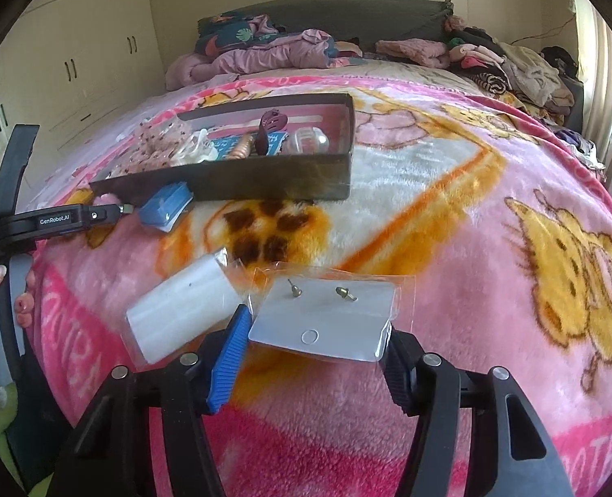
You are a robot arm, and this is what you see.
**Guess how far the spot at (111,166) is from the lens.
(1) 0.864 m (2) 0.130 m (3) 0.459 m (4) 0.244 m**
4

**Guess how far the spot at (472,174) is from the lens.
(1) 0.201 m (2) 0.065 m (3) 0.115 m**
1

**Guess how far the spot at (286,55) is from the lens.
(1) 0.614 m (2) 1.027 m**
2

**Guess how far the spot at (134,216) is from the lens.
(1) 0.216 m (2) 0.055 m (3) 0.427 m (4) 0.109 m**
1

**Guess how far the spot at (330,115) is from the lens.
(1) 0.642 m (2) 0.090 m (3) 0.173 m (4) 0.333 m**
4

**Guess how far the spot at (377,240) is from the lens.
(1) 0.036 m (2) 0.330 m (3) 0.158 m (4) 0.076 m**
3

